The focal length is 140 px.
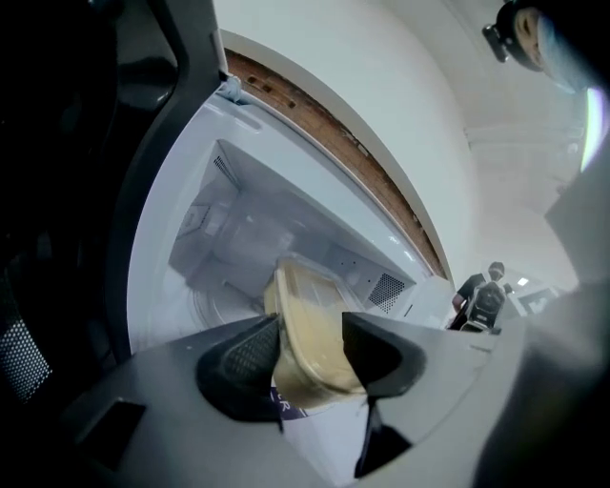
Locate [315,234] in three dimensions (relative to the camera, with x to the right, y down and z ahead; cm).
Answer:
(2.2, -2.5, 39.7)

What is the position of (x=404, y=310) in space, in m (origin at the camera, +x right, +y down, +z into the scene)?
(0.157, 0.107, 0.194)

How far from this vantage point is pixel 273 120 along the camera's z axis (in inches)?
2.78

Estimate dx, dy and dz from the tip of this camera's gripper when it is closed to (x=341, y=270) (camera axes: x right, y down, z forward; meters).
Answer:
(0.074, 0.009, 0.224)

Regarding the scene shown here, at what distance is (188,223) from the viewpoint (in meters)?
0.169

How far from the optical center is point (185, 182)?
6.8 centimetres

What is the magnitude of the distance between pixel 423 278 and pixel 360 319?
0.631ft

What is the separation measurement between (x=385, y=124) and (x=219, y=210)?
2.191ft

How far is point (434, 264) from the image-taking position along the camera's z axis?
115.4cm

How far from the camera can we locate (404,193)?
674 mm

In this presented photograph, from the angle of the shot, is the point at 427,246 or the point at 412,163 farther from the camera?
the point at 427,246

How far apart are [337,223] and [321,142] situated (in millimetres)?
576

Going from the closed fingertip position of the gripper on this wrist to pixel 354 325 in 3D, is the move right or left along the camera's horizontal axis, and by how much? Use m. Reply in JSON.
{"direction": "right", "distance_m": 0.019}

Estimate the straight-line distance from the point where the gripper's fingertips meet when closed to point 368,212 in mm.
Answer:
91

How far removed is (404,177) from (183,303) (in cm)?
84.9

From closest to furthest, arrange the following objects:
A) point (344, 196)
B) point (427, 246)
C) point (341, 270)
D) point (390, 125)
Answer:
1. point (344, 196)
2. point (341, 270)
3. point (390, 125)
4. point (427, 246)

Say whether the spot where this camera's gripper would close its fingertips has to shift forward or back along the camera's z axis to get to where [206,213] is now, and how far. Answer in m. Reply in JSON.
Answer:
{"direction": "forward", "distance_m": 0.124}

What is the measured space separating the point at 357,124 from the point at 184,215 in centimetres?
64.4

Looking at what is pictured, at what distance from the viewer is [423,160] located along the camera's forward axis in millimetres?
568

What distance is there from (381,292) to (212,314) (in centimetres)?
26.6

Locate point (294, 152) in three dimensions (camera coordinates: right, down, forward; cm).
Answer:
(-0.8, -5.8, 8.1)

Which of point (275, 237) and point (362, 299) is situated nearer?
point (362, 299)

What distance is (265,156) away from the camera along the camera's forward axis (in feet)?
0.252

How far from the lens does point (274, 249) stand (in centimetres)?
36.5

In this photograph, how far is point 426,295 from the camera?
19.3 centimetres

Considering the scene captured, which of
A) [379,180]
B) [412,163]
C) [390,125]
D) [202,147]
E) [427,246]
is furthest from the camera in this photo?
[427,246]

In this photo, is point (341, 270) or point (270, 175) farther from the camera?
point (341, 270)
